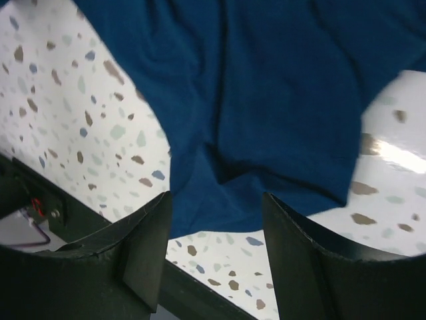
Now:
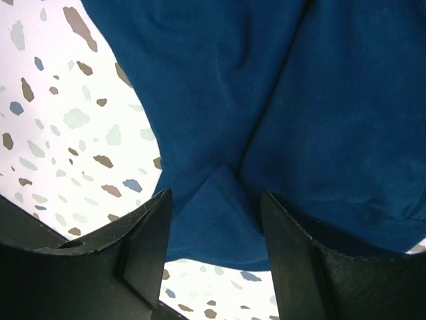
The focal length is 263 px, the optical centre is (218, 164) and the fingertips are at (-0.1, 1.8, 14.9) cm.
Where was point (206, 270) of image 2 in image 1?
[220, 241]
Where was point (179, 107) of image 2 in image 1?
[172, 109]
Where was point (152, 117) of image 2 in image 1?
[161, 120]
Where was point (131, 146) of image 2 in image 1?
[152, 144]
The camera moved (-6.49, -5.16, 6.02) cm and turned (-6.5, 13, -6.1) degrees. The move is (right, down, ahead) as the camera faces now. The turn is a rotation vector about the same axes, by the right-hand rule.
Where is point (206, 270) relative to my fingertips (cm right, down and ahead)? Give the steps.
Match in image 1: (220, 241)
Lens distortion: small
With the camera's turn undone = (220, 241) rotated by (6.5, -13, 6.1) degrees = (153, 208)
Disparity in y = 208 - 270 = -62 px
Pixels from centre = 208 - 164 = 44 px
Depth = (focal length * move down - pixels from centre * move ahead) / disparity = (263 * (-5.16) - 44 * 6.02) / (-62) = (-1357.08 - 264.88) / (-62) = -1621.96 / (-62) = 26.2 cm
Right of the camera = (x - centre x) * depth / focal length = (206 - 218) * 26.2 / 263 = -1.2 cm
Down from the camera = (y - centre y) * depth / focal length = (270 - 164) * 26.2 / 263 = 10.6 cm
From the fingertips = (right, down, depth) - fingertips = (-1.2, 10.6, 26.2) - (-0.1, 1.8, 14.9) = (-1.1, 8.8, 11.3) cm
Between the fingers? no
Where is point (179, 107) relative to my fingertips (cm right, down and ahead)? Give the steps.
Match in image 1: (172, 109)
Lens distortion: small
With the camera's turn undone = (172, 109) rotated by (6.5, -13, 6.1) degrees = (113, 63)
Disparity in x = 113 - 179 = -66 px
Pixels from centre = 113 - 218 = -105 px
Depth = (focal length * move right - pixels from centre * move ahead) / disparity = (263 * (-6.49) - (-105) * 6.02) / (-66) = (-1706.87 - (-632.1)) / (-66) = -1074.77 / (-66) = 16.3 cm
Right of the camera = (x - centre x) * depth / focal length = (179 - 218) * 16.3 / 263 = -2.4 cm
Down from the camera = (y - centre y) * depth / focal length = (107 - 164) * 16.3 / 263 = -3.5 cm
From the fingertips = (right, down, depth) - fingertips = (-2.4, -3.5, 16.3) - (-0.1, 1.8, 14.9) = (-2.3, -5.3, 1.4) cm
Between the fingers? no
